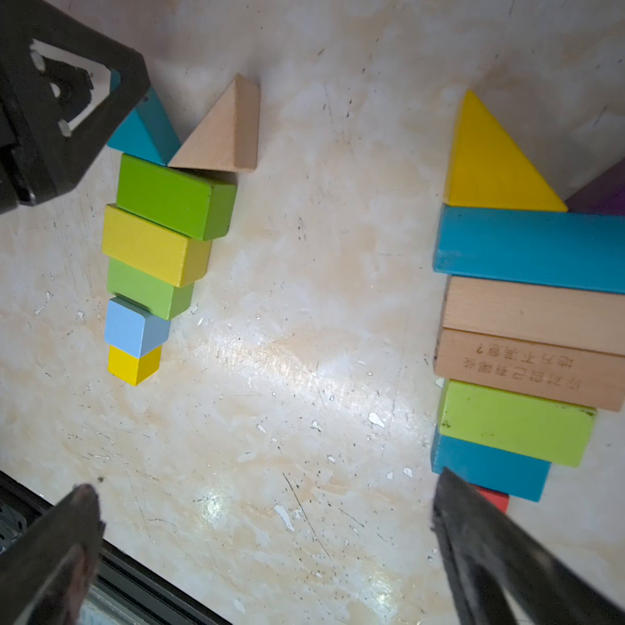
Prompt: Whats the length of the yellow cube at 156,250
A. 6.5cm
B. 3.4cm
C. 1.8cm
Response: A

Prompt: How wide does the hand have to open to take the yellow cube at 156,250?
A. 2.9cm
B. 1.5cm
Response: A

